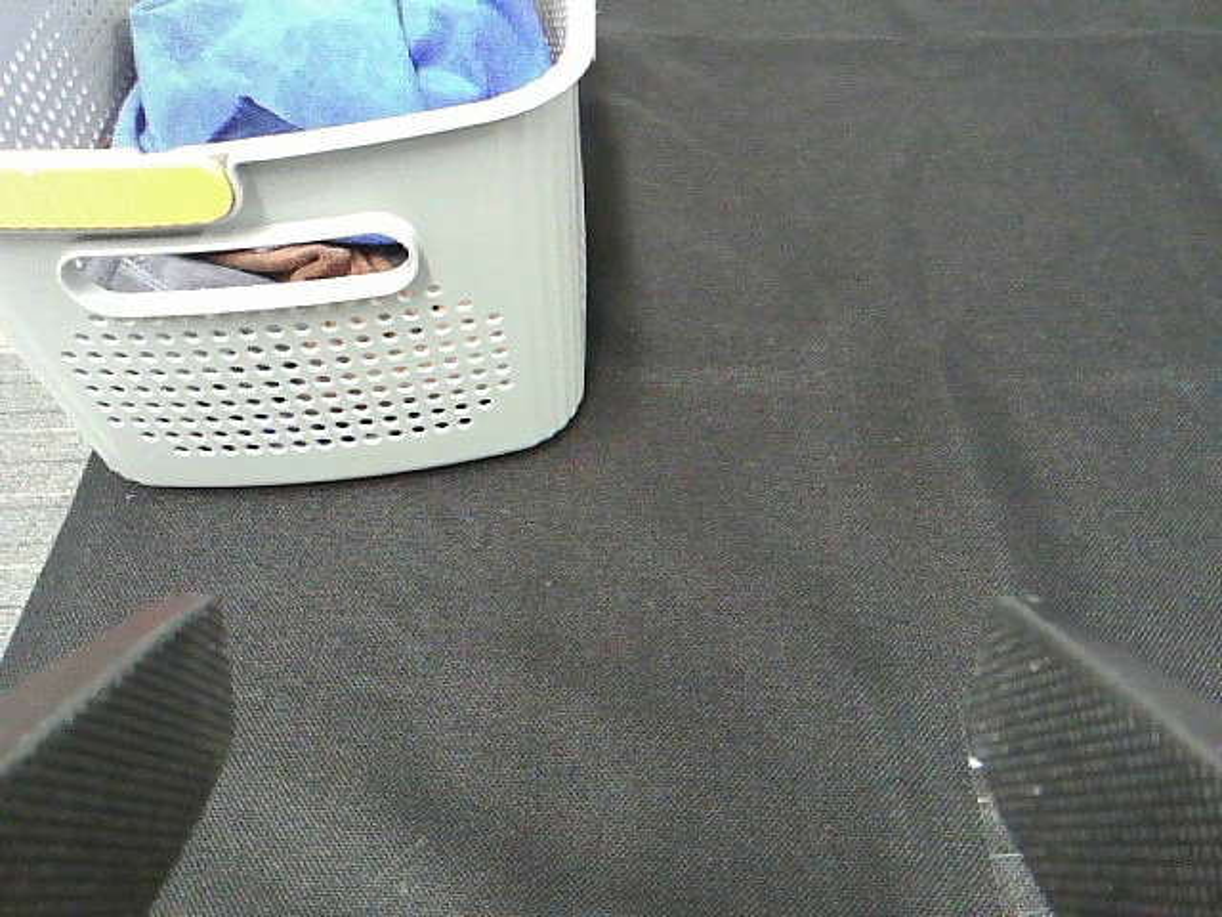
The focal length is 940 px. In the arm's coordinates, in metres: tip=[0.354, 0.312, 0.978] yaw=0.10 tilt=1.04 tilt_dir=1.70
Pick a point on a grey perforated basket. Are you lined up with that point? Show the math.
Grey perforated basket: at (327, 362)
Spot straight below the gripper: below the image
Gap right in the image ≈ -0.115 m
Gap up in the image ≈ 0.203 m
Image right, in the arm's axes = (cos(yaw), sin(yaw)) = (cos(0.10), sin(0.10)) = (0.995, 0.100)
Image up, in the arm's axes = (-sin(yaw), cos(yaw)) = (-0.100, 0.995)
Move = gap right * image right + gap up * image up = -0.115 * (0.995, 0.100) + 0.203 * (-0.100, 0.995) = (-0.135, 0.190) m
Target = tip + move = (0.354, 0.312) + (-0.135, 0.190) = (0.219, 0.502) m
Length of the move = sqrt((-0.135)^2 + 0.190^2) = 0.233 m
Lined up (within 0.02 m)? 0.233 >= 0.02, so no
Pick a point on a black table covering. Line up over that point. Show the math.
Black table covering: at (802, 383)
Spot straight below the gripper: below the image
Gap right in the image ≈ 0.092 m
Gap up in the image ≈ 0.260 m
Image right, in the arm's axes = (cos(yaw), sin(yaw)) = (cos(0.10), sin(0.10)) = (0.995, 0.100)
Image up, in the arm's axes = (-sin(yaw), cos(yaw)) = (-0.100, 0.995)
Move = gap right * image right + gap up * image up = 0.092 * (0.995, 0.100) + 0.260 * (-0.100, 0.995) = (0.066, 0.268) m
Target = tip + move = (0.354, 0.312) + (0.066, 0.268) = (0.420, 0.580) m
Length of the move = sqrt(0.066^2 + 0.268^2) = 0.276 m
Lined up before the move (within 0.02 m)? 0.276 >= 0.02, so no
